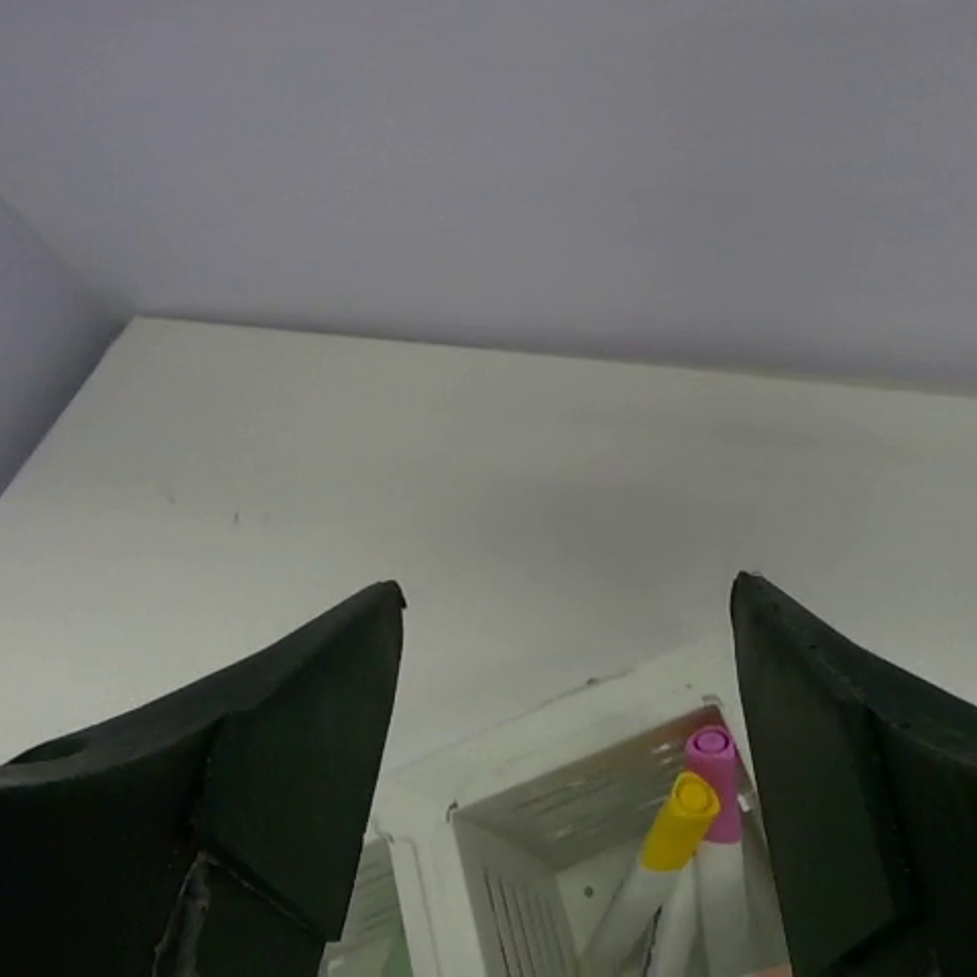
To line up with the magenta cap at (711,756), the gripper must shift right.
The lateral shift required before the jaws line up with the yellow cap at (680,819) is 26 mm to the right.
